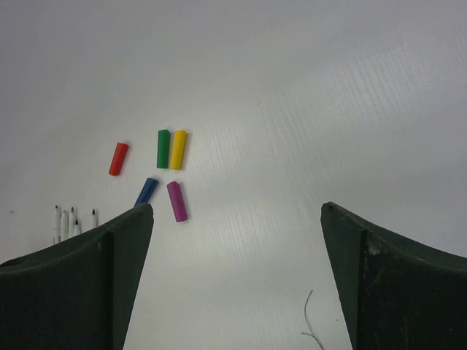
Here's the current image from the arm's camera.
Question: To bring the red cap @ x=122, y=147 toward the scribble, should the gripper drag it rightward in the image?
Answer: yes

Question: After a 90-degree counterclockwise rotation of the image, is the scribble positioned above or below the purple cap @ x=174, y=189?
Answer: above

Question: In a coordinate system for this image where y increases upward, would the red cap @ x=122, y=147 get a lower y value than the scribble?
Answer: no

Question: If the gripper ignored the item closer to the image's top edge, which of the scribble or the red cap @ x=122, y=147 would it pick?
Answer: the scribble

